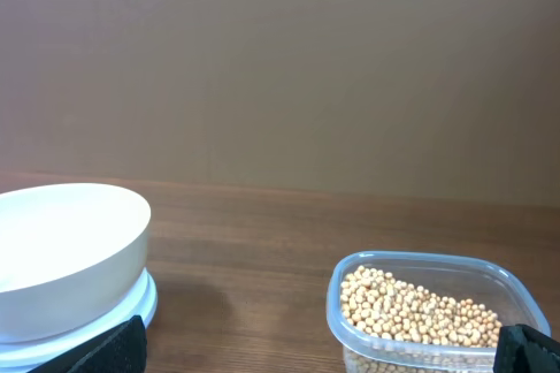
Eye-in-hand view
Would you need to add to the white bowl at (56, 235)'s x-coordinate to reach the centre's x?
yes
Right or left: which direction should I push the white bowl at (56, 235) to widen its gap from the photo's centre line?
left
